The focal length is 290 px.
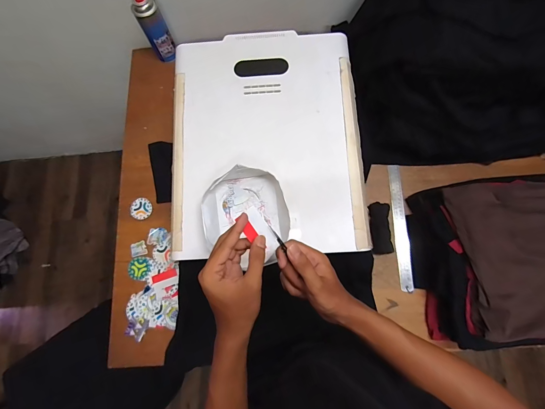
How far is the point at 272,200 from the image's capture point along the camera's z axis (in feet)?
1.912

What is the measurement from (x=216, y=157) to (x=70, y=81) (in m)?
1.446

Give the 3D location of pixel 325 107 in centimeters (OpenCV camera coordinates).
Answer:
(11.5, -21.2, 62.5)

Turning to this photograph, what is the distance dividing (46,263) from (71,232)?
0.202 meters

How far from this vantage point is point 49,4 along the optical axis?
1331 mm

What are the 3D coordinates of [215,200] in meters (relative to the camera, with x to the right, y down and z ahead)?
(-0.115, -0.008, 0.575)

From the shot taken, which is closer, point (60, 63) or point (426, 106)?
point (426, 106)

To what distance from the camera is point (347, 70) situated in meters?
0.640

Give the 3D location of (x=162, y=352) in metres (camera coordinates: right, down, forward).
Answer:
(-0.260, 0.351, 0.678)

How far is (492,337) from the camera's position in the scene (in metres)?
0.545

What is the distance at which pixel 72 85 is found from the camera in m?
1.561

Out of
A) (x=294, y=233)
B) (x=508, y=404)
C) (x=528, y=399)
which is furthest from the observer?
(x=528, y=399)

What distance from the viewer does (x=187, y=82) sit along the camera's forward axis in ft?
2.133

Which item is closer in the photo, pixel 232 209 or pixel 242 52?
pixel 232 209

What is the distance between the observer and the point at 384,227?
0.712 meters

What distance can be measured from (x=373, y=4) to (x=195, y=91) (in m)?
0.443

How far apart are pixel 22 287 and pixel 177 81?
1.603 metres

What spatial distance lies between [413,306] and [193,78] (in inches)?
29.18

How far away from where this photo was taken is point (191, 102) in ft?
2.092

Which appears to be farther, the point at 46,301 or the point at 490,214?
the point at 46,301

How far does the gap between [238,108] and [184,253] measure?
334 mm

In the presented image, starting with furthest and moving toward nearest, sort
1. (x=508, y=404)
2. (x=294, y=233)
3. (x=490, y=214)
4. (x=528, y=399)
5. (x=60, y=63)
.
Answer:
(x=60, y=63) > (x=528, y=399) > (x=490, y=214) > (x=294, y=233) > (x=508, y=404)

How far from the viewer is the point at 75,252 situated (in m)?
1.559
